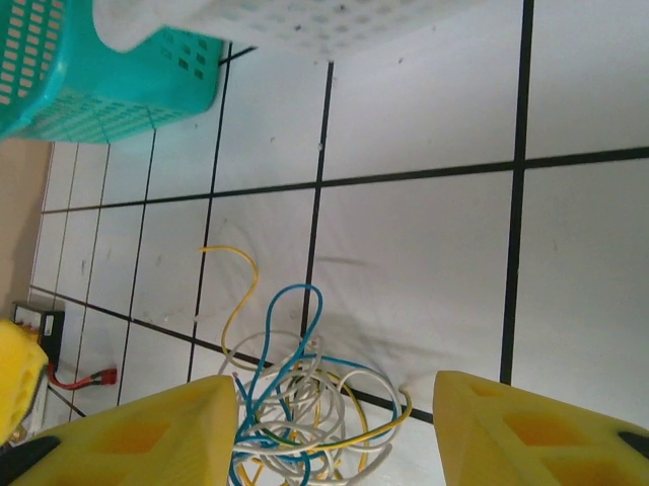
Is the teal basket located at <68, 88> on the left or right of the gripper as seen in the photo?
left
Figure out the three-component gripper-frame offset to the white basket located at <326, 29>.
0.2 centimeters left, 8.0 centimeters up, 12.3 centimeters forward
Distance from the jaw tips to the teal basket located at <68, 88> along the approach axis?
about 14.8 centimeters
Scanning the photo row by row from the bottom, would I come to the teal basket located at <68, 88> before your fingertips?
no
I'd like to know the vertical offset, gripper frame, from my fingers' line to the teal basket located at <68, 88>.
5.5 centimeters up
